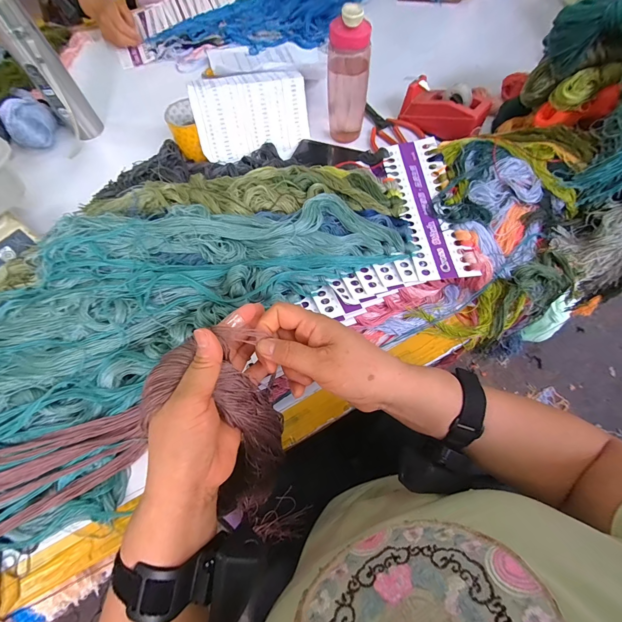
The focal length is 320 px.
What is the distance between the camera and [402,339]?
44.3 cm

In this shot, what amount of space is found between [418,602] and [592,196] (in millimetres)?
562

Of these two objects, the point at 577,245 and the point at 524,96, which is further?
the point at 524,96

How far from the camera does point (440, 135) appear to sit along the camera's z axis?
1.988 feet

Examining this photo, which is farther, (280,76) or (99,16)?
(99,16)

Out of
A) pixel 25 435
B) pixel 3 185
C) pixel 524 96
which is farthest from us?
pixel 524 96

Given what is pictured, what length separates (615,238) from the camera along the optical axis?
44.8 cm

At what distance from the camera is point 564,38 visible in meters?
0.444

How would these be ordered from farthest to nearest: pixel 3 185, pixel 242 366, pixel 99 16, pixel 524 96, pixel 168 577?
1. pixel 99 16
2. pixel 524 96
3. pixel 3 185
4. pixel 242 366
5. pixel 168 577

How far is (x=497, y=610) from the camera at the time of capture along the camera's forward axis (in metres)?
0.177

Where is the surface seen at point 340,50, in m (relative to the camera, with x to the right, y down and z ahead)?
(0.046, -0.407, 0.493)

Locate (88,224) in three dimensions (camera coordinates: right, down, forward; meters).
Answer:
(-0.284, -0.110, 0.403)

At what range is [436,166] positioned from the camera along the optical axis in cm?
47.8

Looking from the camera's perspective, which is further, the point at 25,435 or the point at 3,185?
the point at 3,185

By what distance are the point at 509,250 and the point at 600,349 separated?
0.967m

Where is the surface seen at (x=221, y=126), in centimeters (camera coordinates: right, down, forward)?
(-16.1, -33.2, 56.7)

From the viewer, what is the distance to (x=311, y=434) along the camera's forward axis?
1.298ft

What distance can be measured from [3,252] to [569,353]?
1.498 meters

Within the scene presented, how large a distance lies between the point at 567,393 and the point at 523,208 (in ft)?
2.962

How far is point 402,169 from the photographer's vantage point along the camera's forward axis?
0.485 m

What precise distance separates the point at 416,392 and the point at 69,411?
380mm

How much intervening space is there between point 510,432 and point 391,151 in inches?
16.80

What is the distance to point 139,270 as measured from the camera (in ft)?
1.285
